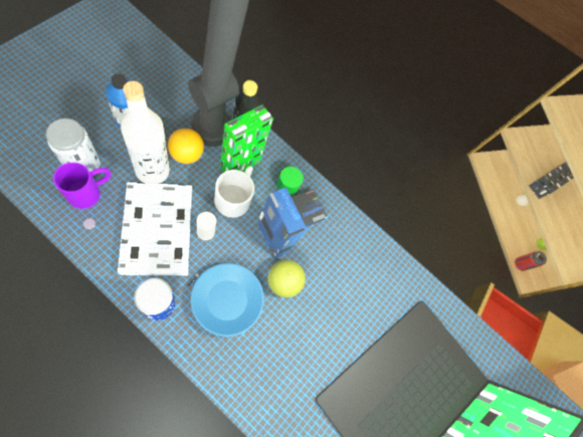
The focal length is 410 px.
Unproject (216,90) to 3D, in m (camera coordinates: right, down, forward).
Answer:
(-0.151, -0.256, 0.817)

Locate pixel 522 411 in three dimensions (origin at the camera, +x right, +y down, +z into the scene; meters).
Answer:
(0.460, 0.386, 0.823)

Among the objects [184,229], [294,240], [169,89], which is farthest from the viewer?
[169,89]

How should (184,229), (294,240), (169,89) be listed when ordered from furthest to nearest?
(169,89)
(184,229)
(294,240)

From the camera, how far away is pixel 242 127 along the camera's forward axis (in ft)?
2.652

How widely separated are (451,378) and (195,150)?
0.769m

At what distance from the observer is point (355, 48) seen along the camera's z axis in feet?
6.958

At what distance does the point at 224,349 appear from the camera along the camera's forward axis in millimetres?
848

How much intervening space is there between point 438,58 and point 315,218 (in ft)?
5.557

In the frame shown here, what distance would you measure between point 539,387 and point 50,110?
4.315 ft

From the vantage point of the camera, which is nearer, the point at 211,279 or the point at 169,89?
the point at 211,279

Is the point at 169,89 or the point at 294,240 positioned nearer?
the point at 294,240

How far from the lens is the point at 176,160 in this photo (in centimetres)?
93.4

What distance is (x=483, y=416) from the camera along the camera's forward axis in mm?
857

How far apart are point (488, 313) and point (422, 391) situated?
0.575 m

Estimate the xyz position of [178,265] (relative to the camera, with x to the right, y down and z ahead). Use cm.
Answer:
(-24.2, 10.1, 86.8)

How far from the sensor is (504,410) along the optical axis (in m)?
0.846

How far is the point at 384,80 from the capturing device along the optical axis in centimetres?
209.0

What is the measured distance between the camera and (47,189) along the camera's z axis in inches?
34.62

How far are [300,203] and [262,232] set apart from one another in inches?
4.47

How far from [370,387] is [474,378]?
253 mm

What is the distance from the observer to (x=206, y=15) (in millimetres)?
1991
